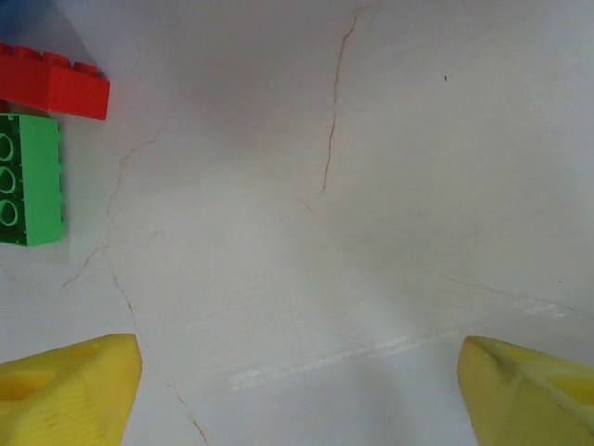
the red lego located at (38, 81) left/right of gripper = Left
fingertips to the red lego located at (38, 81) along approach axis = 0.09 metres
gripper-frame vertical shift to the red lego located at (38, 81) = Up by 0.06 metres
